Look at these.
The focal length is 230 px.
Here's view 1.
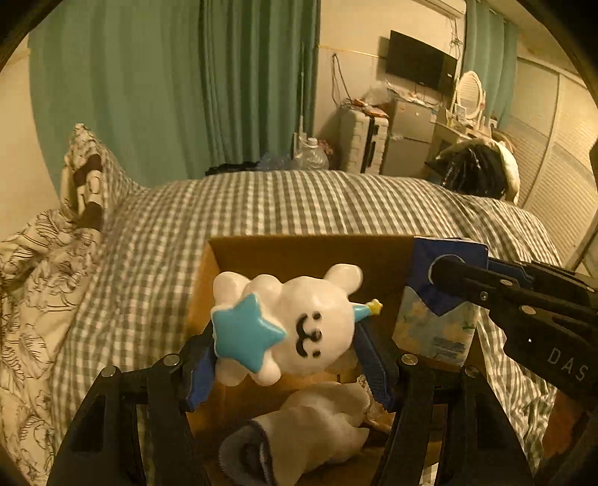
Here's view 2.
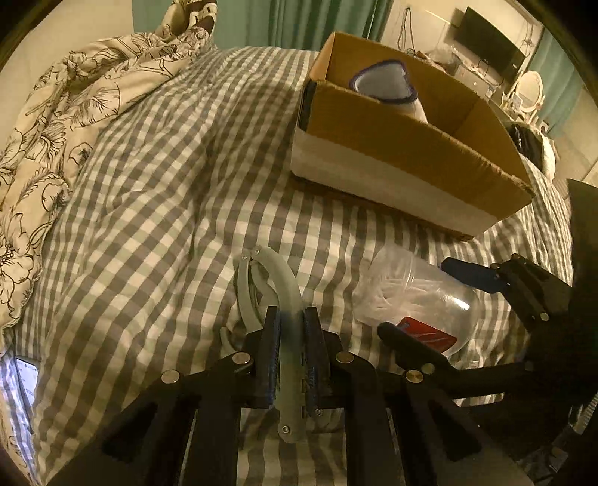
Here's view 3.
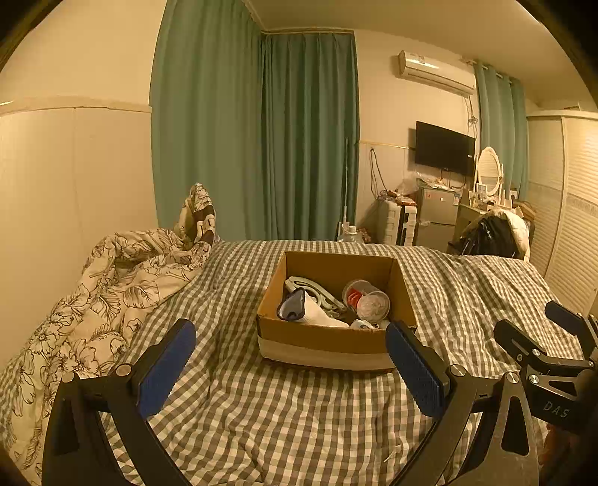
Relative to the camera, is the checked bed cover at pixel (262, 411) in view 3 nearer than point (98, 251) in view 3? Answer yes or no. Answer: yes
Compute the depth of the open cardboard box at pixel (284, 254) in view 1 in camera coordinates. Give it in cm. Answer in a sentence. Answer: It's about 20.0cm away.
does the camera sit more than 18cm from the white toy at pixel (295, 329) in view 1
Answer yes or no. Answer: no
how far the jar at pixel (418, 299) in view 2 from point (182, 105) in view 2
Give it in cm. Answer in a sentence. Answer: The distance is about 30.4cm.
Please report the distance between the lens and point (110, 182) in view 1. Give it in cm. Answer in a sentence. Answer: Its depth is about 30.1cm.
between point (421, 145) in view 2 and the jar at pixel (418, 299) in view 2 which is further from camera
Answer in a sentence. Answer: The jar at pixel (418, 299) in view 2 is deeper.
